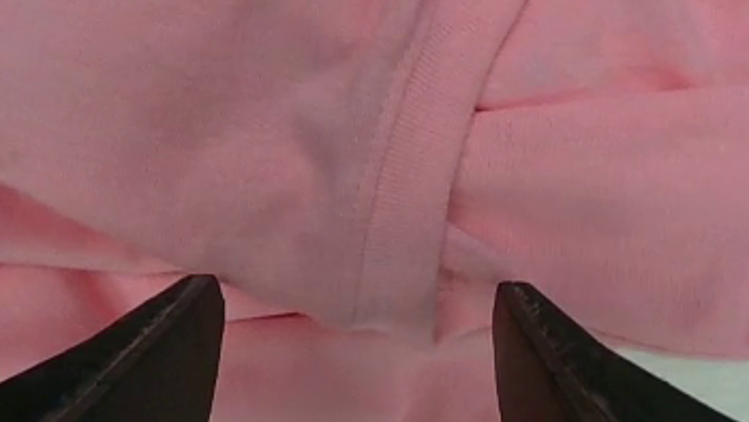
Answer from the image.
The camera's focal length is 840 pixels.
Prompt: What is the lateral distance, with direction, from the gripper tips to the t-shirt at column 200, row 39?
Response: 2.5 centimetres left, roughly.

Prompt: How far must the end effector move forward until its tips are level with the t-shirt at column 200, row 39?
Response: Looks like 2.5 centimetres.

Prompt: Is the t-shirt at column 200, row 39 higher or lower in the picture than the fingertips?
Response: In the picture, the t-shirt at column 200, row 39 appears higher than the fingertips.

